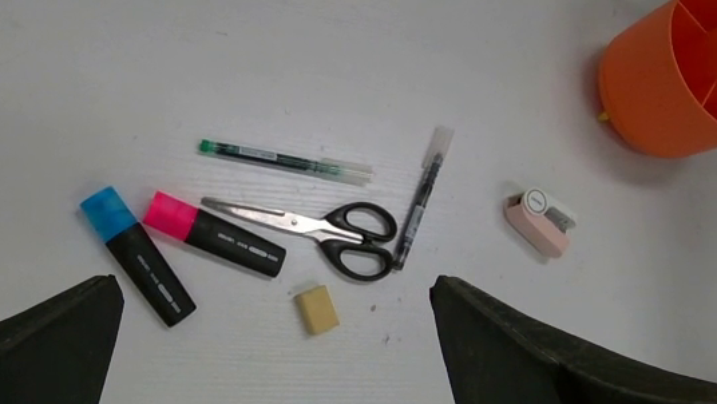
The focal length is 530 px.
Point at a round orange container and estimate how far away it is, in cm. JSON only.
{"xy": [660, 68], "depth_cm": 45.7}
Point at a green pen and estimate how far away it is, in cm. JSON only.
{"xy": [329, 169], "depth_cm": 42.3}
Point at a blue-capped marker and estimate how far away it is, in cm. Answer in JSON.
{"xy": [113, 221], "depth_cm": 35.1}
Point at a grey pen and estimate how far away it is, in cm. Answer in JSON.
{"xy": [443, 135], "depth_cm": 46.9}
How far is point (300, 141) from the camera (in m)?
0.424
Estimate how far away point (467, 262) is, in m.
0.450
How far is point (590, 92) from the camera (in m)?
0.540
